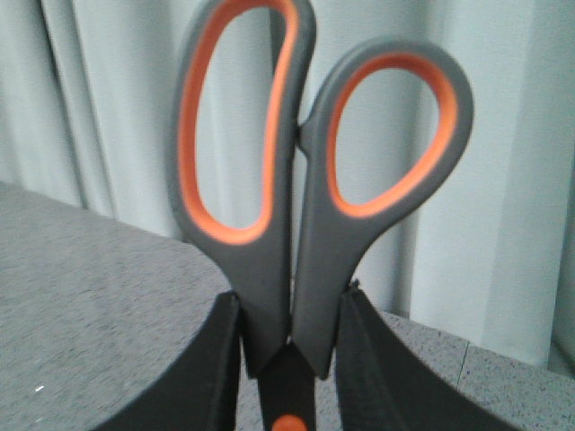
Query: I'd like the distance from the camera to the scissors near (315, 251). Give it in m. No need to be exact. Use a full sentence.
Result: The scissors near (315, 251) has a depth from the camera of 0.10 m.
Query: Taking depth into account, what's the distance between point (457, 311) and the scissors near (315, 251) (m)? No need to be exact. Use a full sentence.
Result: Taking depth into account, point (457, 311) and the scissors near (315, 251) are 0.37 m apart.
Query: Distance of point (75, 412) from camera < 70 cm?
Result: yes
